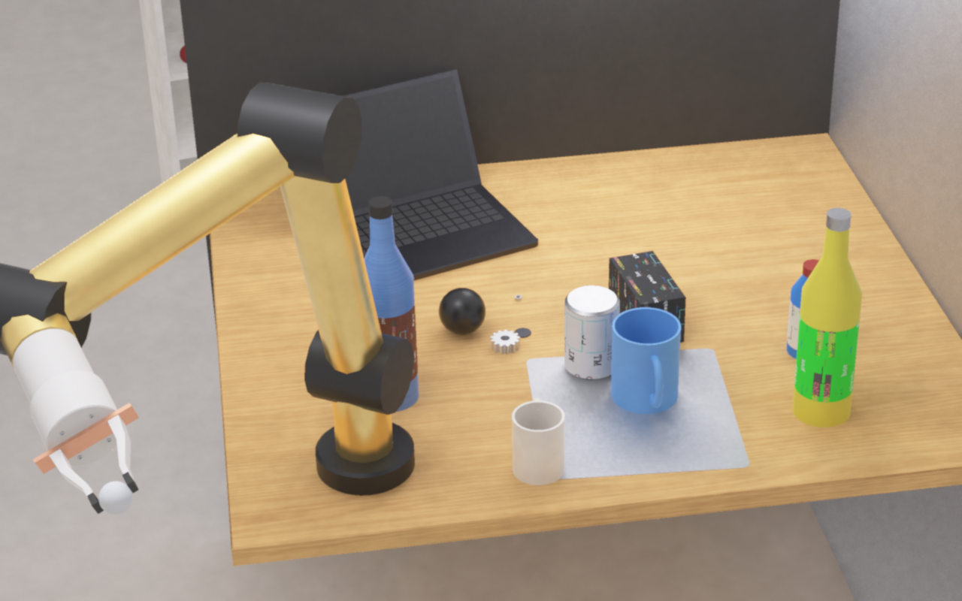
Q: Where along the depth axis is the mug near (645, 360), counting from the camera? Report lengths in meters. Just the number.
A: 2.55
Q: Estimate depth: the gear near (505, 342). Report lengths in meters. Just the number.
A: 2.73
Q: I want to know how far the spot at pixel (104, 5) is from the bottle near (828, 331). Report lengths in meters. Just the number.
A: 3.53
